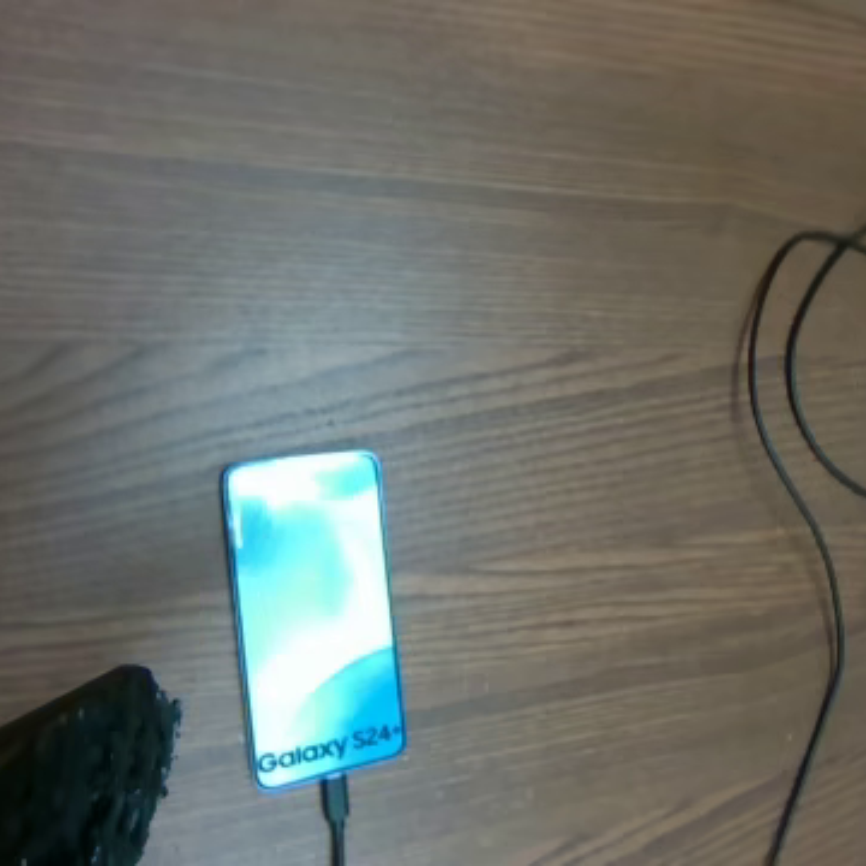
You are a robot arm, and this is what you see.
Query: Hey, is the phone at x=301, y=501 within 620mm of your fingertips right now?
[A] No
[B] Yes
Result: B
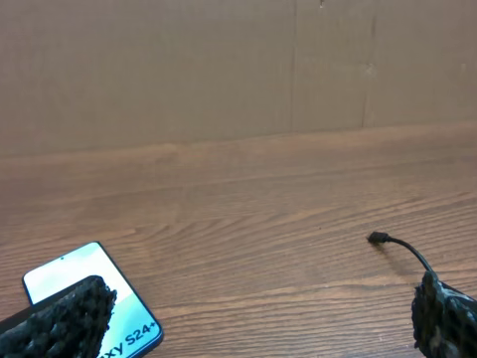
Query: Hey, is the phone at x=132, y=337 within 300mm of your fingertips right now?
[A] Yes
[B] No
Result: A
